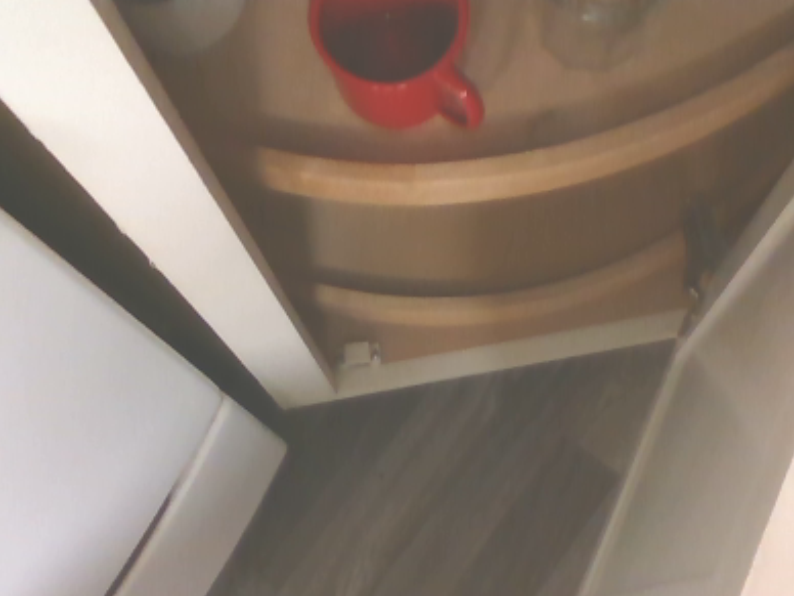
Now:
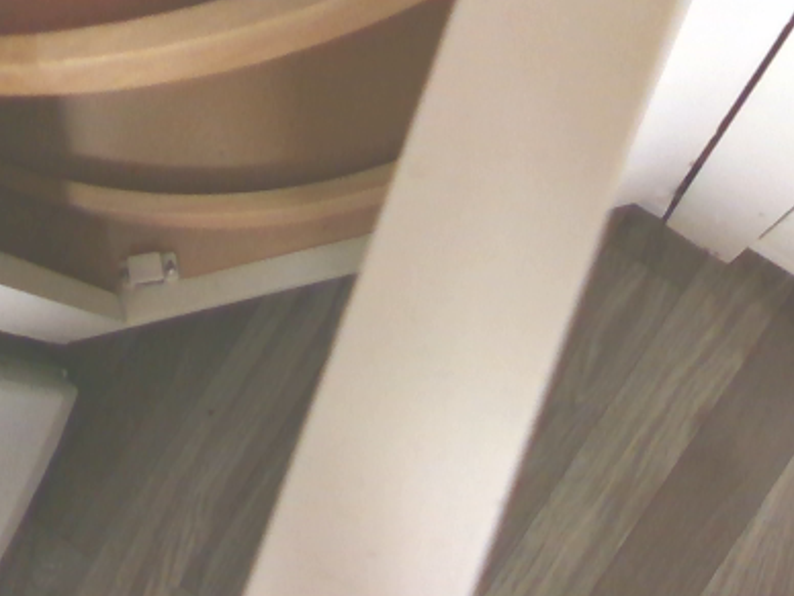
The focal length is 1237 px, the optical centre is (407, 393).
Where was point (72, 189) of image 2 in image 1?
[320, 289]
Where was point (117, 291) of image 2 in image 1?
[334, 370]
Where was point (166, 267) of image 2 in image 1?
[372, 353]
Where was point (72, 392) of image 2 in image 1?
[285, 448]
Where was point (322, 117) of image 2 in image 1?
[508, 245]
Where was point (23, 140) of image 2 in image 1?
[286, 250]
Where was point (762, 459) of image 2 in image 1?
out of view
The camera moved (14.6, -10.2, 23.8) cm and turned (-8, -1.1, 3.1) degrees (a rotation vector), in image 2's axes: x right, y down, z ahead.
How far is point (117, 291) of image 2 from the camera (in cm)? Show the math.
Match in image 1: (334, 370)
Lens distortion: small
Corrected for the turn = (334, 370) rotated by (8, 1.1, -3.1) degrees = (351, 199)
Parallax in x = 351 - 117 = 234 px
Pixels from centre = 351 - 407 = -56 px
Depth = (focal length * move right - pixels from centre * move ahead) / parallax = (1237 * 14.6 - (-56) * 23.8) / 234 = (18060.2 - (-1332.8)) / 234 = 19393 / 234 = 82.9 cm
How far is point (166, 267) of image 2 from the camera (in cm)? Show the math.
Match in image 1: (372, 353)
Lens distortion: small
Corrected for the turn = (372, 353) rotated by (8, 1.1, -3.1) degrees = (389, 180)
Parallax in x = 389 - 166 = 223 px
Pixels from centre = 389 - 407 = -18 px
Depth = (focal length * move right - pixels from centre * move ahead) / parallax = (1237 * 14.6 - (-18) * 23.8) / 223 = (18060.2 - (-428.4)) / 223 = 18488.6 / 223 = 82.9 cm
